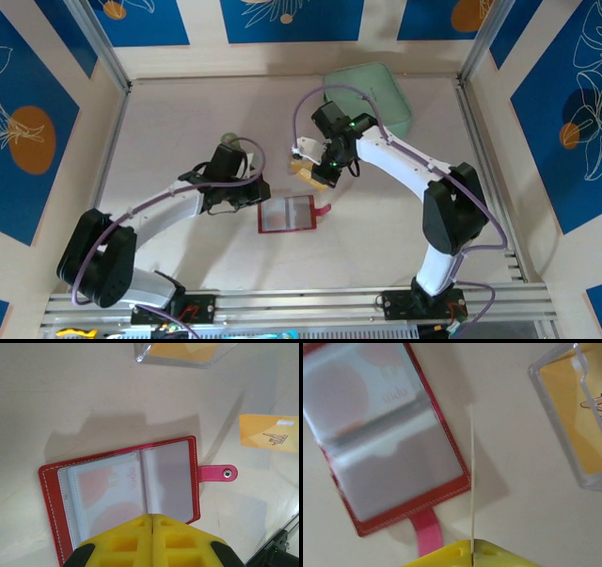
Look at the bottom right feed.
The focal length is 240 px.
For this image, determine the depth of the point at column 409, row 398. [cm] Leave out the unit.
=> 18.5
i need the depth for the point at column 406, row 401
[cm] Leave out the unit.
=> 18.6
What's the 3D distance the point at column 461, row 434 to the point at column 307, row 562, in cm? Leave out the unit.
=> 17.7
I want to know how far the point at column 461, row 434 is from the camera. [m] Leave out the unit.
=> 0.192
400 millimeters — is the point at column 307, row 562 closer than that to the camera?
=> yes
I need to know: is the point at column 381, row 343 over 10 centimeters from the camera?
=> yes
